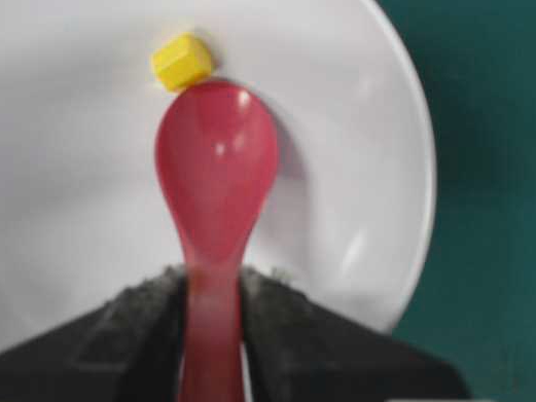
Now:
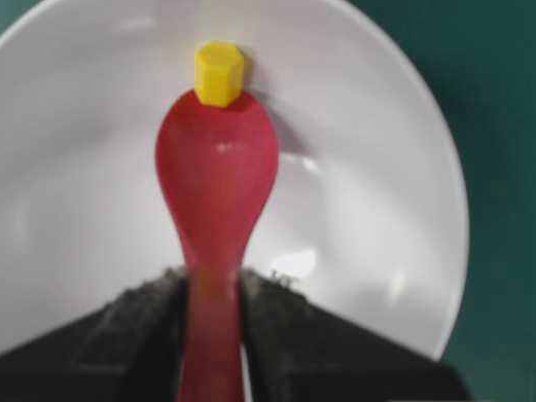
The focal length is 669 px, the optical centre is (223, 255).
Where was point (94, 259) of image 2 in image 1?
[57, 224]
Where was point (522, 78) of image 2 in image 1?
[493, 54]
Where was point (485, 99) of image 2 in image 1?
[457, 74]
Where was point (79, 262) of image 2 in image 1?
[41, 225]
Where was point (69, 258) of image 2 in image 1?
[30, 219]
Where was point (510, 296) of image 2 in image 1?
[486, 274]
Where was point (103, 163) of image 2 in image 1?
[69, 123]
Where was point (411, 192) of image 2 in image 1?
[380, 142]
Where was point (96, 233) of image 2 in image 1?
[60, 197]
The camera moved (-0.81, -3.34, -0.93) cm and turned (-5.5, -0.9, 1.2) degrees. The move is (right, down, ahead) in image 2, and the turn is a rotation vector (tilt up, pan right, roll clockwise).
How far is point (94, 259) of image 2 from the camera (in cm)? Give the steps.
Match in image 1: (57, 224)
Lens distortion: small
Without the rotation = (57, 224) rotated by (5.5, 0.9, -1.2) degrees = (65, 163)
Parallax in y = 163 - 259 = -96 px
Pixels from centre = 163 - 255 = -92 px
Depth = (focal length × move down - pixels from centre × move ahead) / parallax = (669 × (-3.34) - (-92) × (-0.93)) / (-96) = (-2234.46 - 85.56) / (-96) = -2320.02 / (-96) = 24.2 cm
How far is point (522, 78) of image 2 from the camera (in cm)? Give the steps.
Match in image 1: (493, 54)
Lens distortion: small
Without the rotation = (493, 54) rotated by (5.5, 0.9, -1.2) degrees = (510, -26)
Parallax in y = -26 - 78 = -104 px
Pixels from centre = -26 - 255 = -281 px
Depth = (focal length × move down - pixels from centre × move ahead) / parallax = (669 × (-3.34) - (-281) × (-0.93)) / (-104) = (-2234.46 - 261.33) / (-104) = -2495.79 / (-104) = 24.0 cm
